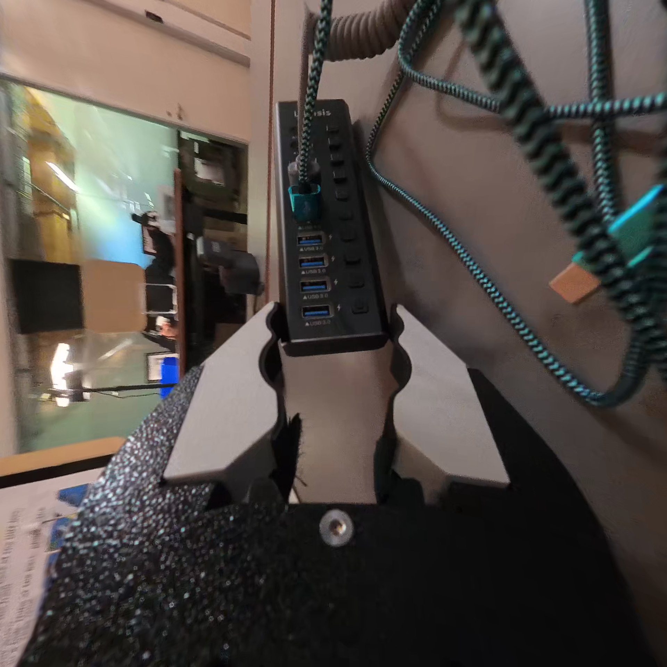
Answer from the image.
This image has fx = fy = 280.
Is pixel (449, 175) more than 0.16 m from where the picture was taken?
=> No.
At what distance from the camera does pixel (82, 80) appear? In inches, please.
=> Pixel (82, 80) sits about 111.3 in away.
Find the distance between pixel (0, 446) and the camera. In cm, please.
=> The depth is 280.6 cm.
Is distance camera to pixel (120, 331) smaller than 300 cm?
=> Yes.
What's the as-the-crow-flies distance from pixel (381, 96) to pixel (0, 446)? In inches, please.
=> roughly 175.7 in
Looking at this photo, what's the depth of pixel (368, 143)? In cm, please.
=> Close to 17.1 cm.
